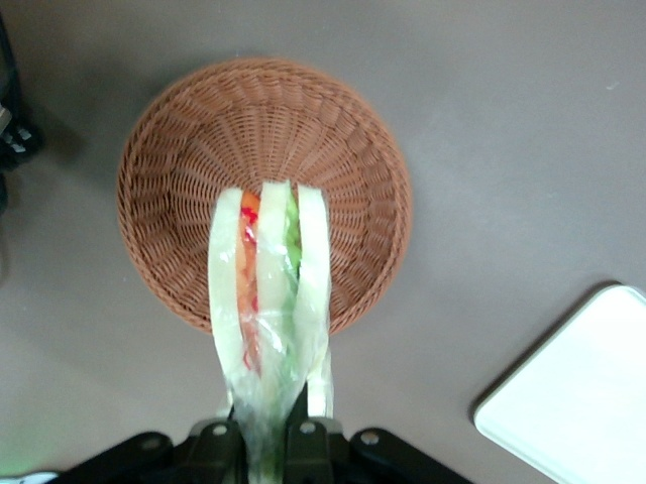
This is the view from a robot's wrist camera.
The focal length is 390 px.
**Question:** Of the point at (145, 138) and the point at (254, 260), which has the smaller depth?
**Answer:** point at (254, 260)

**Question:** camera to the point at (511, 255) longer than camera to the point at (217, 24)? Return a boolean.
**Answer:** True

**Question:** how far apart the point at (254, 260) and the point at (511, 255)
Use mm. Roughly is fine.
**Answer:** 398

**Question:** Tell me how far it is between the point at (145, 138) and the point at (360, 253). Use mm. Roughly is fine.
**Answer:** 248

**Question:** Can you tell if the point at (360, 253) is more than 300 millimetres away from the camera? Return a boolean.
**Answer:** True

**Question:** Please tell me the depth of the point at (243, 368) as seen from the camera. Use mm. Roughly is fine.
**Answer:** 132

